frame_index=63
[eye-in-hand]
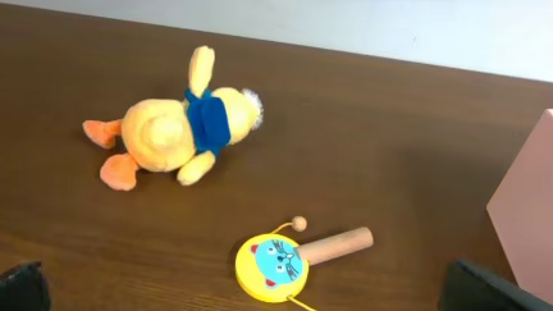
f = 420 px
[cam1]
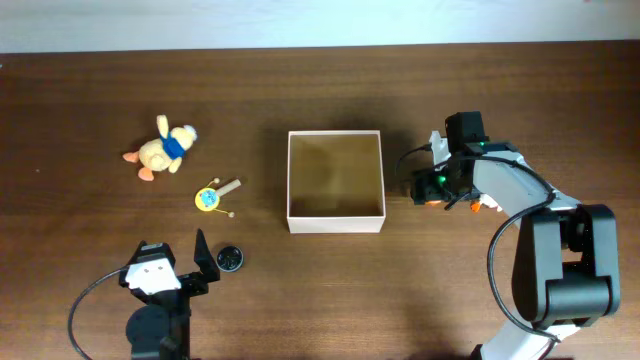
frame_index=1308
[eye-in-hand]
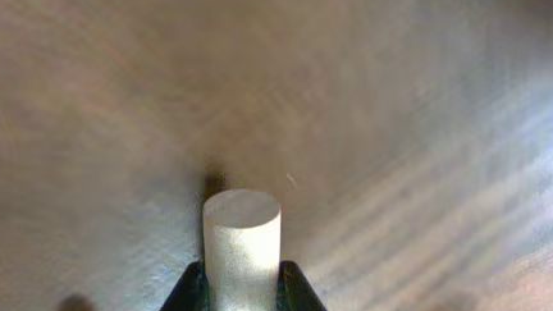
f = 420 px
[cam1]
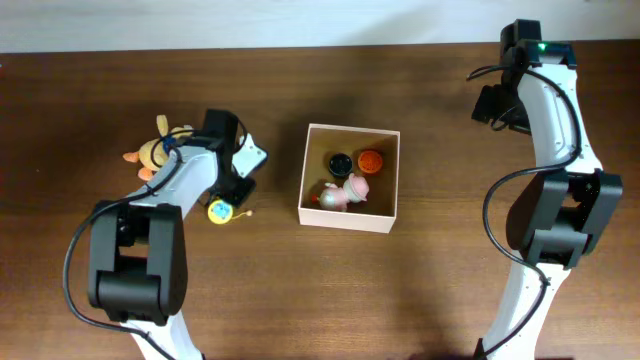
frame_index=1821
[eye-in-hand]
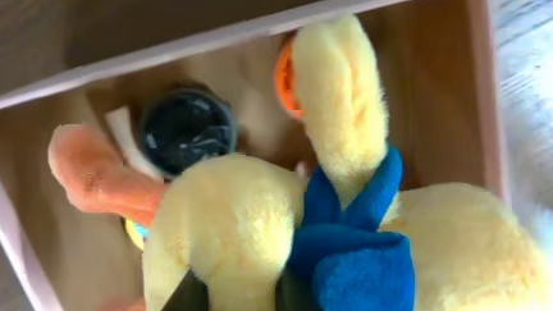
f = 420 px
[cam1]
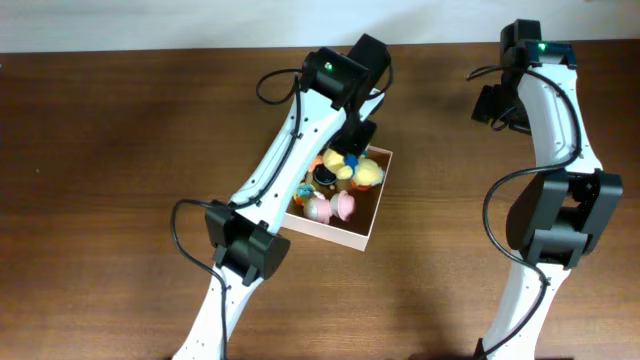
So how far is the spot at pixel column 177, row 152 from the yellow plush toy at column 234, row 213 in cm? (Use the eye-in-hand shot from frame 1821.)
14.6 cm

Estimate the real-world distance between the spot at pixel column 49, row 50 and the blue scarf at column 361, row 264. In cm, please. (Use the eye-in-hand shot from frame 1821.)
21.2 cm

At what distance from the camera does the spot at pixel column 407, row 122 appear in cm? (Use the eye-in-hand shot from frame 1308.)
9.1 cm

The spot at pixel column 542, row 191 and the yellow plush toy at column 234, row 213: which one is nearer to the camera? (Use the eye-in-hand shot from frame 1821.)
The yellow plush toy at column 234, row 213

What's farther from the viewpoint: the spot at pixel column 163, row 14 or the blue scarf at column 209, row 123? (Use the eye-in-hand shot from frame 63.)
The spot at pixel column 163, row 14

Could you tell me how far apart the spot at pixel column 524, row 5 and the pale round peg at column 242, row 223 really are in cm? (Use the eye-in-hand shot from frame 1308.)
7.0 cm

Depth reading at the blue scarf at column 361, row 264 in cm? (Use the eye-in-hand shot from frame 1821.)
9.4 cm

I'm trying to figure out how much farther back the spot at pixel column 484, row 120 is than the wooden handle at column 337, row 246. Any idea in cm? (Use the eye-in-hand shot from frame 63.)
19.4 cm

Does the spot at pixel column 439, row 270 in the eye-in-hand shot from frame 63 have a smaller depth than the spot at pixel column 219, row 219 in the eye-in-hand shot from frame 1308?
No

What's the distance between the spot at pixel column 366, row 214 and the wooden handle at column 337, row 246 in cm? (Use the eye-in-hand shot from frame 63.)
5.8 cm

